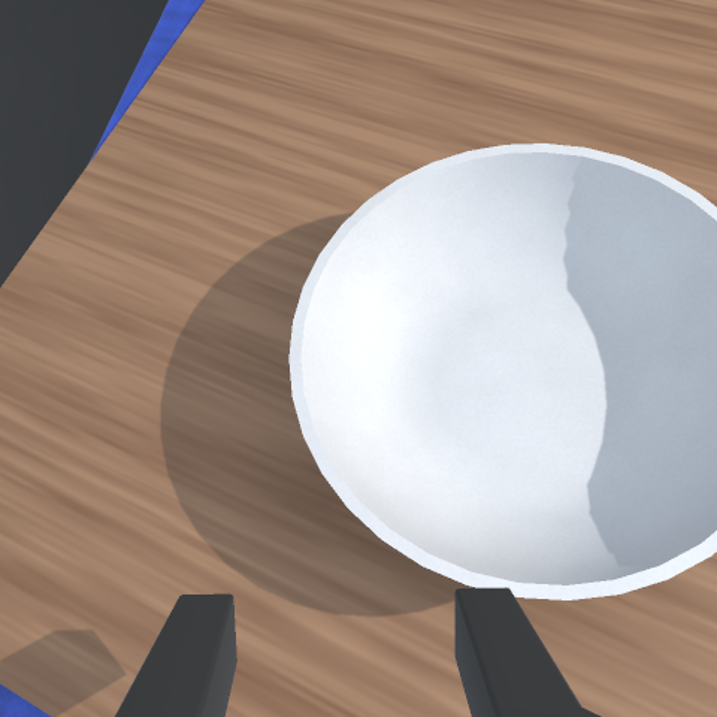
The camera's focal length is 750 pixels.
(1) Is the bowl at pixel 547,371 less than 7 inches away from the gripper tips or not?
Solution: Yes
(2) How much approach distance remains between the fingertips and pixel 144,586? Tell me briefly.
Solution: Close to 2.8 inches.
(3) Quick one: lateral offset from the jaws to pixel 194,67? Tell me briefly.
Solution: 2.1 inches to the left or so.
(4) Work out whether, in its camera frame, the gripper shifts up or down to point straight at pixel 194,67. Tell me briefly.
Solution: It's up.
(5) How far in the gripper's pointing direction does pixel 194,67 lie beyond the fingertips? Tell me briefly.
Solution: 6.9 inches forward.
